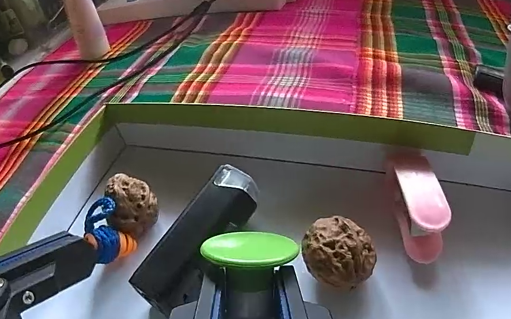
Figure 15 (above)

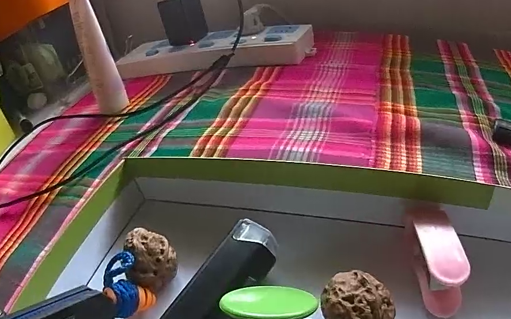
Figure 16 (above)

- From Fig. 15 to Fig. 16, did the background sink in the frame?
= yes
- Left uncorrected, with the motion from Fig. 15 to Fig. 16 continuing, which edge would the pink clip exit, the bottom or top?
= bottom
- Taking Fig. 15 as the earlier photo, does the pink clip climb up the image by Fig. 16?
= no
